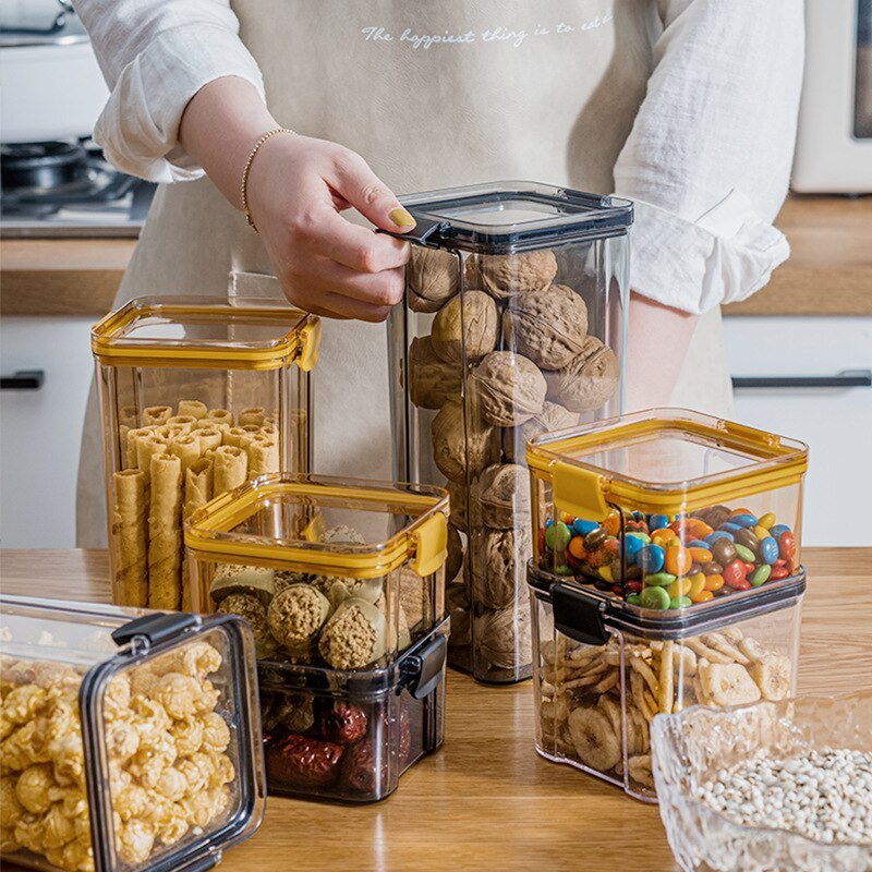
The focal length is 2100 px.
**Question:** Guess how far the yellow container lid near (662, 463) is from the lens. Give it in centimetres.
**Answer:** roughly 99.0 centimeters

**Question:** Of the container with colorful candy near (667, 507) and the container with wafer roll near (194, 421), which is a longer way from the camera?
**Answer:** the container with wafer roll

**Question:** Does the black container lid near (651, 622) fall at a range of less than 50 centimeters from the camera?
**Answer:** no

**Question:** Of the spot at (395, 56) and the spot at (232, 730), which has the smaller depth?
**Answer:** the spot at (232, 730)

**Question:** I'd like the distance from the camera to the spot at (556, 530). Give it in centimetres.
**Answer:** roughly 95.5 centimeters

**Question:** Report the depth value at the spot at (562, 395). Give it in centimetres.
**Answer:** roughly 102.8 centimeters

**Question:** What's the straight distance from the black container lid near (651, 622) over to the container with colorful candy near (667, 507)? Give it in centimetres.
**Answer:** roughly 5.1 centimeters

